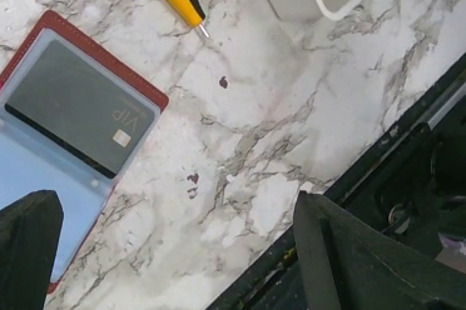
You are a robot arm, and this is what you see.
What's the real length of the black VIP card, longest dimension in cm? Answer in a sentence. From one end to the other, the black VIP card is roughly 8.5 cm.
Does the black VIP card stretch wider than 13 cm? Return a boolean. False
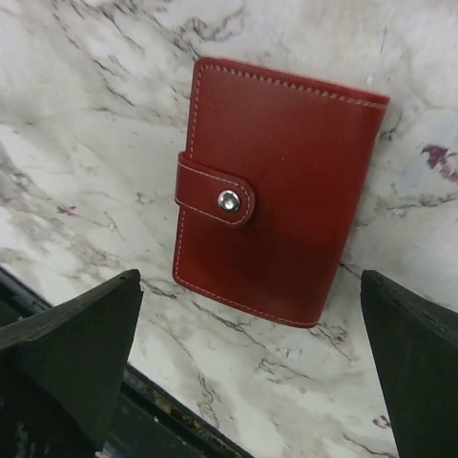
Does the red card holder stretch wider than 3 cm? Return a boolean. True
